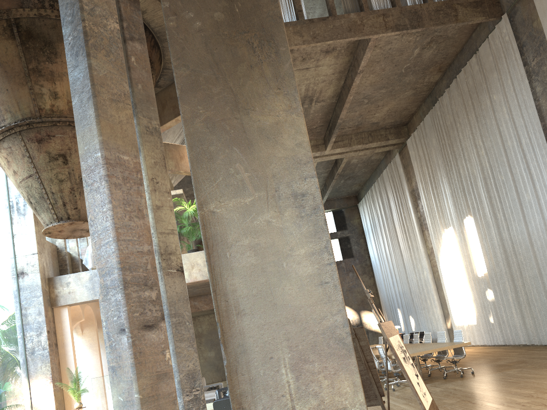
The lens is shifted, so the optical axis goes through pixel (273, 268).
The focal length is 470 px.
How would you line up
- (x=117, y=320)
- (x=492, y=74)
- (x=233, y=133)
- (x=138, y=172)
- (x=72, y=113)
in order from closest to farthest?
(x=117, y=320)
(x=138, y=172)
(x=233, y=133)
(x=72, y=113)
(x=492, y=74)

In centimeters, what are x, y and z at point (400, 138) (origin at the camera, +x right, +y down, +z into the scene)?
(533, -543, 1962)

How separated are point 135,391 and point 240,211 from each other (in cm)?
176

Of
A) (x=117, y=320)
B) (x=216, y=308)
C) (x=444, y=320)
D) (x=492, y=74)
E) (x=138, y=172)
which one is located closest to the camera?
(x=117, y=320)

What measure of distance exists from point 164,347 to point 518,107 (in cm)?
1243

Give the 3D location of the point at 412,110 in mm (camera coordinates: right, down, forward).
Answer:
(5465, -6196, 18437)

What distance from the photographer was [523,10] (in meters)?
11.7

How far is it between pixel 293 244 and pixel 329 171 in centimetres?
2014

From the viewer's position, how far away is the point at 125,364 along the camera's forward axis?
3.12 metres

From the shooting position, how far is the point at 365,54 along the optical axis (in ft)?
42.6

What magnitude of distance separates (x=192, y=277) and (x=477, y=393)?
6.58 meters

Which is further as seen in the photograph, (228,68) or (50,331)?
(50,331)

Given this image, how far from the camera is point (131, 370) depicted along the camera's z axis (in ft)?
10.1

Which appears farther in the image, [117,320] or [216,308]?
[216,308]

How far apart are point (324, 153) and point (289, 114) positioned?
1583cm

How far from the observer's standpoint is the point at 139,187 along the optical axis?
3.46 meters

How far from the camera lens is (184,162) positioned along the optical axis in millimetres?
10677

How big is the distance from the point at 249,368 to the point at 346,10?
39.1 feet

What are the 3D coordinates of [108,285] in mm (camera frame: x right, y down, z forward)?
(-1146, 117, 3255)

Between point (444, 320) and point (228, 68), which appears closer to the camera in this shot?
point (228, 68)

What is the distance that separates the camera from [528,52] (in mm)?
11819

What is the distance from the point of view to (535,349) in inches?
510

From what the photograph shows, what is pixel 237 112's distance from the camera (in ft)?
13.9
